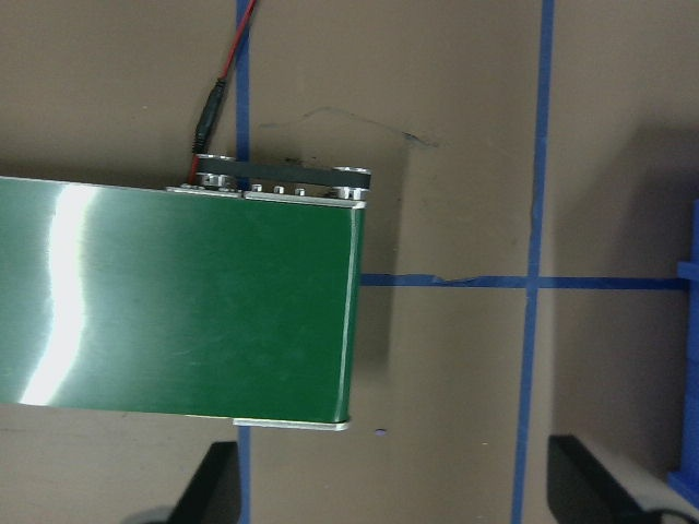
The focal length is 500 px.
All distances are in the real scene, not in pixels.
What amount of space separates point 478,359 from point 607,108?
0.231m

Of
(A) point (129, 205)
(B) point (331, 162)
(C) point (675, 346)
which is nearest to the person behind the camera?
(A) point (129, 205)

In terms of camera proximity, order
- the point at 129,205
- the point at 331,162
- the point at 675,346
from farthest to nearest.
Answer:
the point at 675,346 > the point at 331,162 > the point at 129,205

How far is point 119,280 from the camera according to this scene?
0.334 metres

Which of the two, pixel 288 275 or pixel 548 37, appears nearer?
pixel 288 275

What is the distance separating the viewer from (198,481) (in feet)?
0.395

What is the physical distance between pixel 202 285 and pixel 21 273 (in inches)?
4.63

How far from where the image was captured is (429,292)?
1.369 ft

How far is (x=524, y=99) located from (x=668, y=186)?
0.472 ft

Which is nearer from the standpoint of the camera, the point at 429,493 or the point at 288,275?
the point at 288,275

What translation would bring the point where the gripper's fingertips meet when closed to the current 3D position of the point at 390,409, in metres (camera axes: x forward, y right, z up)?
(0.268, 0.018, -0.068)

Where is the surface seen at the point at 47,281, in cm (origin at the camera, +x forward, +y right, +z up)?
(33.1, -20.3, -1.5)

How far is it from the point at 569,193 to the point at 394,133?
0.153m

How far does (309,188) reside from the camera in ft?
1.137

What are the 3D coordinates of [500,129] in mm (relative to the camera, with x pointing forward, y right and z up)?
(405, 116, 104)

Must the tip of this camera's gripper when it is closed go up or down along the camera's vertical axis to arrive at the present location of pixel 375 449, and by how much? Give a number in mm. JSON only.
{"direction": "down", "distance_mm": 103}

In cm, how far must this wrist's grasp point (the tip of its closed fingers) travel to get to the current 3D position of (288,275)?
19.5

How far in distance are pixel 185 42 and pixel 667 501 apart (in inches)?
22.46

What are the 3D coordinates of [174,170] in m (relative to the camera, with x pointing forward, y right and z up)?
(0.391, -0.141, 0.068)

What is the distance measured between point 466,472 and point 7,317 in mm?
375

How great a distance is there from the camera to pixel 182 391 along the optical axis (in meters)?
0.341

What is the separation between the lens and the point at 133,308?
1.104 ft

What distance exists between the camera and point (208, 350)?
0.341 metres

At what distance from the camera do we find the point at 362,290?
413 millimetres

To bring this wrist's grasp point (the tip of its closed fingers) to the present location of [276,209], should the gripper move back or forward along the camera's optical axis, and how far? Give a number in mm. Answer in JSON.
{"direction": "forward", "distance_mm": 174}

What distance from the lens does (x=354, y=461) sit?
43.1 centimetres

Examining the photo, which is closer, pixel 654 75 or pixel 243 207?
pixel 243 207
